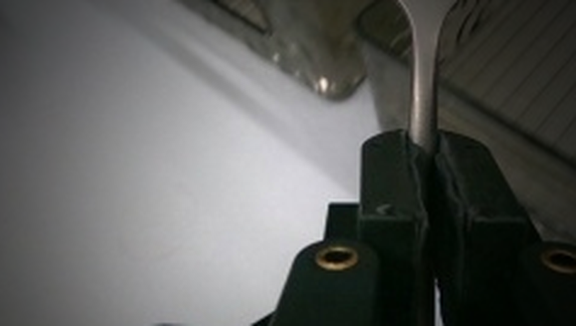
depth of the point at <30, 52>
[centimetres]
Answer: 34.7 centimetres
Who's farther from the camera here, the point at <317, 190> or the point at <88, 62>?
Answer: the point at <88, 62>
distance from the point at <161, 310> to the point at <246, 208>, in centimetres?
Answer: 5.6 centimetres
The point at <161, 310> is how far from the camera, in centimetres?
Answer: 24.2 centimetres
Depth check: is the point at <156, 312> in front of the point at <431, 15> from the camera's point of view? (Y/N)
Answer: N
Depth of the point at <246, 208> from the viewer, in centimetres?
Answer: 25.3 centimetres
